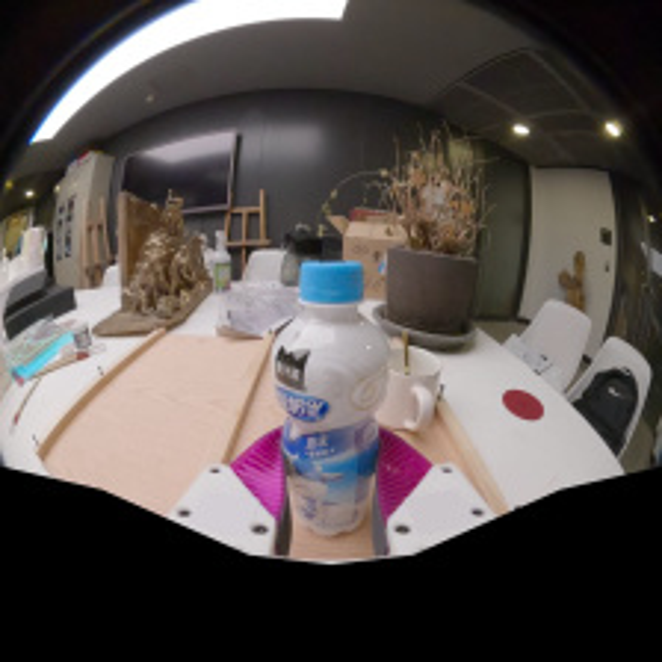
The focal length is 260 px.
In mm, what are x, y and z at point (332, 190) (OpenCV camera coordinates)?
(-2, -1381, 2308)

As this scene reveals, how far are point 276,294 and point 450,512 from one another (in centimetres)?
86.4

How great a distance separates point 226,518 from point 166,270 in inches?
30.69

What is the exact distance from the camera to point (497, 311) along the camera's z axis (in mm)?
3272

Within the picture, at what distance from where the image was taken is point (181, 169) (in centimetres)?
192.0

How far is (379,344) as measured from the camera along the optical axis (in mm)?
107

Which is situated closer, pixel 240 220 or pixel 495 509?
pixel 495 509

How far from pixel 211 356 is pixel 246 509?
0.428 m

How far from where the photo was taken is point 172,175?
192.5cm

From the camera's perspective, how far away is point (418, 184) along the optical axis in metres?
0.563

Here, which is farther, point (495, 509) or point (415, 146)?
point (415, 146)

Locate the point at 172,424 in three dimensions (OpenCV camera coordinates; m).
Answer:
(-0.205, 0.121, 0.268)

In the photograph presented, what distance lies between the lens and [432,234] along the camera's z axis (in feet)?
1.751

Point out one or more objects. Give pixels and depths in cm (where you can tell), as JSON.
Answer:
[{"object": "wooden table", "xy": [178, 415], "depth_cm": 28.6}, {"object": "small white cup-like vessel", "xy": [418, 388], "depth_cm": 26.7}, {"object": "clear plastic water bottle", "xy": [329, 409]}, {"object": "light blue cap", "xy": [332, 285], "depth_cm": 9.9}]

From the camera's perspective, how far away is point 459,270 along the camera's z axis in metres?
0.484

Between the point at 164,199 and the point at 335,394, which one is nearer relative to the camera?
the point at 335,394

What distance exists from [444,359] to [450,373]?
62 millimetres

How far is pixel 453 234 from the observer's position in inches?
20.69
